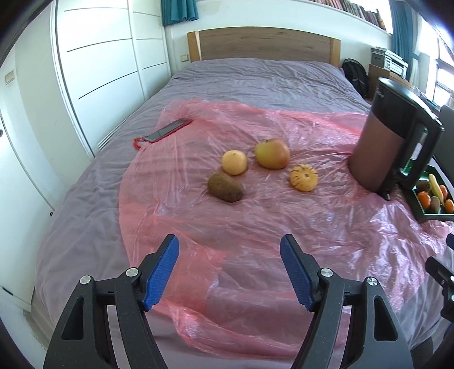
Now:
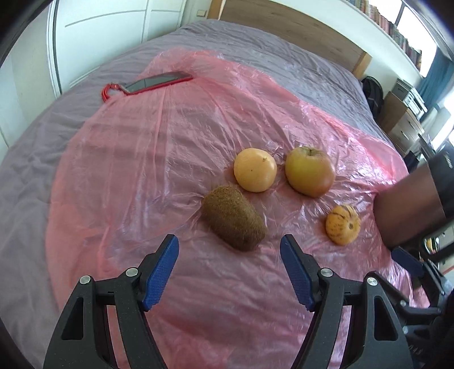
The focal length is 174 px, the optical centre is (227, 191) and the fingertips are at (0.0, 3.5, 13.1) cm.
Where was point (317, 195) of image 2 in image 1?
[282, 167]
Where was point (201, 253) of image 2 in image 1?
[208, 206]
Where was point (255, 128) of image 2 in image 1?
[233, 140]
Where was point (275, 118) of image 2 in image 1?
[246, 130]
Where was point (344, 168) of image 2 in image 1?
[306, 144]
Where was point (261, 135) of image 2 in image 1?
[237, 143]
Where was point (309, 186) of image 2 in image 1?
[271, 162]
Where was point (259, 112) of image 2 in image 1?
[234, 130]
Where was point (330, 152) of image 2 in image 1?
[293, 138]
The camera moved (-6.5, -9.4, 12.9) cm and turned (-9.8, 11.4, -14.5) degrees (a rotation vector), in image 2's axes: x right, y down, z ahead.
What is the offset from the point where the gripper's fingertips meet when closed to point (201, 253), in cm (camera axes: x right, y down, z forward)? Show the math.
In image 1: (208, 206)
Lens distortion: small
With the camera's turn undone = (208, 206) rotated by (9.8, -11.4, 14.5) degrees = (172, 166)
Disparity in y = 166 − 253 = -87 px
Pixels from centre = 166 − 191 = -25 px
Depth = (focal length × move down − pixels from centre × move ahead) ÷ disparity = (174 × (-9.4) − (-25) × 12.9) ÷ (-87) = (-1635.6 − (-322.5)) ÷ (-87) = -1313.1 ÷ (-87) = 15.1 cm
Right of the camera ≈ -2.3 cm
Down from the camera ≈ 5.7 cm
Offset = (right, down, depth) − fingertips = (-2.3, 5.7, 15.1) − (0.0, 3.5, 13.1) = (-2.3, 2.2, 2.0) cm
If I closed now, would that point be between the fingertips? no
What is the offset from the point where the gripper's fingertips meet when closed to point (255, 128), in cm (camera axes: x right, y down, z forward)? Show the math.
In image 1: (233, 140)
Lens distortion: small
With the camera's turn undone = (233, 140) rotated by (9.8, -11.4, 14.5) degrees = (215, 104)
Disparity in x = 215 − 255 = -40 px
Pixels from centre = 215 − 227 = -12 px
Depth = (focal length × move right − pixels from centre × move ahead) ÷ disparity = (174 × (-6.5) − (-12) × 12.9) ÷ (-40) = (-1131 − (-154.8)) ÷ (-40) = -976.2 ÷ (-40) = 24.4 cm
Right of the camera ≈ 4.2 cm
Down from the camera ≈ -9.3 cm
Offset = (right, down, depth) − fingertips = (4.2, -9.3, 24.4) − (0.0, 3.5, 13.1) = (4.2, -12.8, 11.3) cm
If I closed now, would that point be between the fingertips? no
